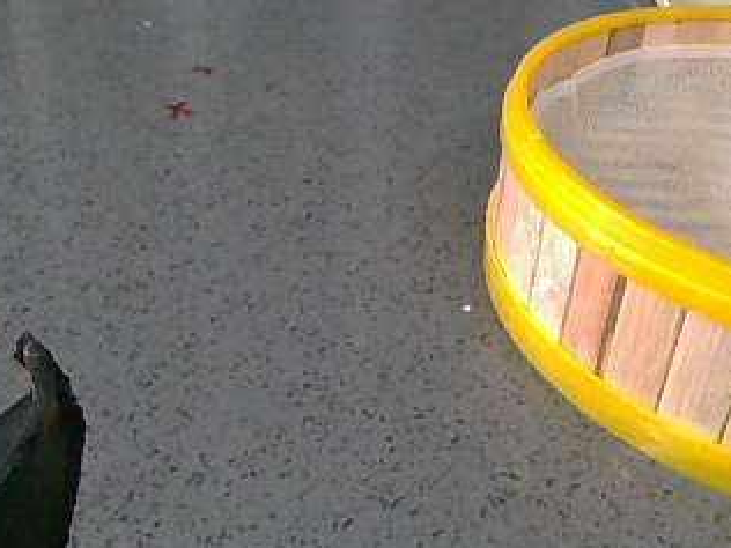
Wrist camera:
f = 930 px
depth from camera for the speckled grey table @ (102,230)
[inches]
Around 13.6 in.
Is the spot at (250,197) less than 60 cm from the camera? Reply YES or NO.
YES.
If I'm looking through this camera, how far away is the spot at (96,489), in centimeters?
Around 24.7 cm.
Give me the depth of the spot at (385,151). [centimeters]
Looks like 40.4 cm.
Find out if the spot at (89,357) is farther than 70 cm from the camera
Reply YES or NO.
NO.
